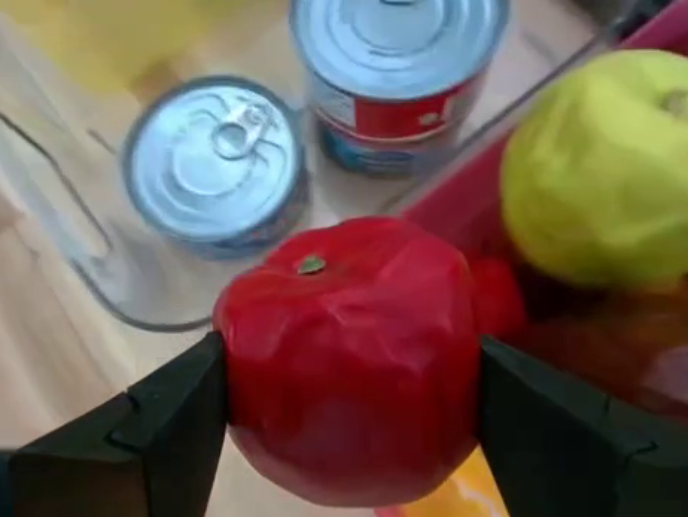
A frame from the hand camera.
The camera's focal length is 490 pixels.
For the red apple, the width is 4.8 cm.
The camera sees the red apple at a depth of 8.6 cm.
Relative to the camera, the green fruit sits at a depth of 13.2 cm.
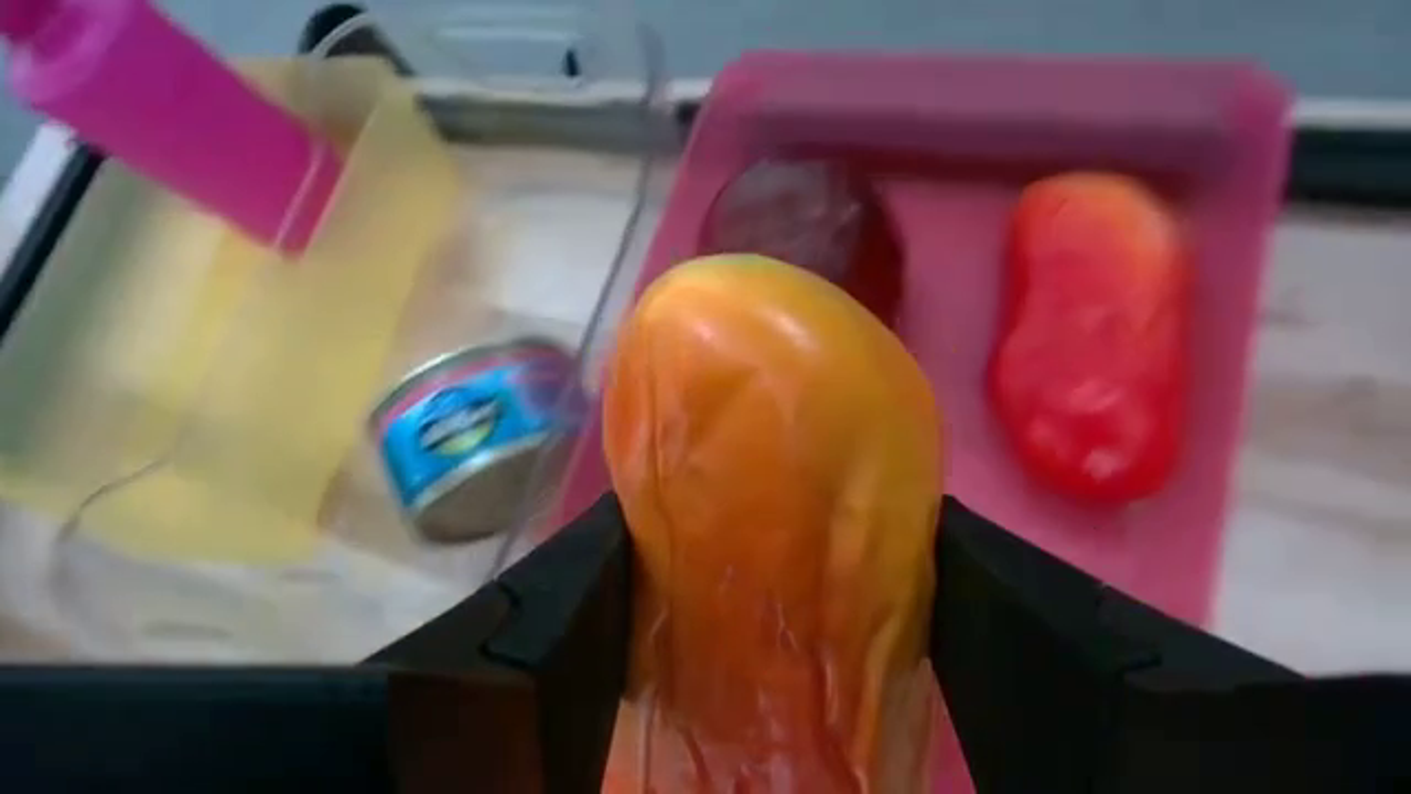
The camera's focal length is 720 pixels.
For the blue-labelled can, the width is 7.2 cm.
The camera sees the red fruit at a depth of 21.5 cm.
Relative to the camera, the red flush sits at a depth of 8.4 cm.
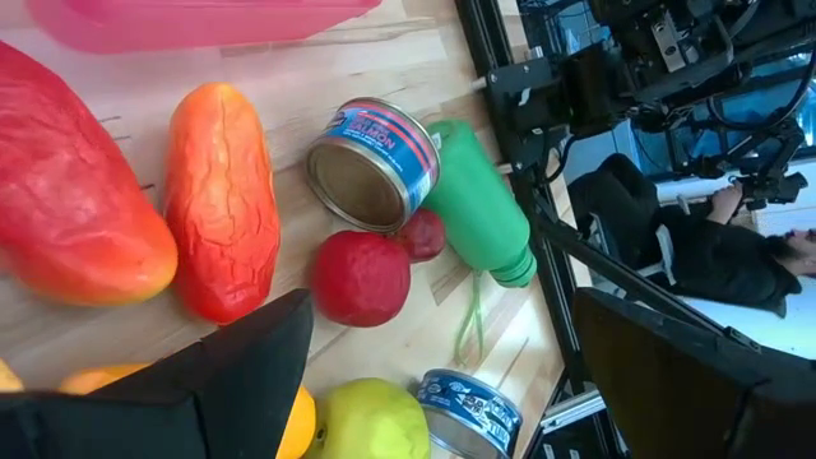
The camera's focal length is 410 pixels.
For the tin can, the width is 7.6 cm.
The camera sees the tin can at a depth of 24.7 cm.
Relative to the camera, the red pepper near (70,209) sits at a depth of 14.7 cm.
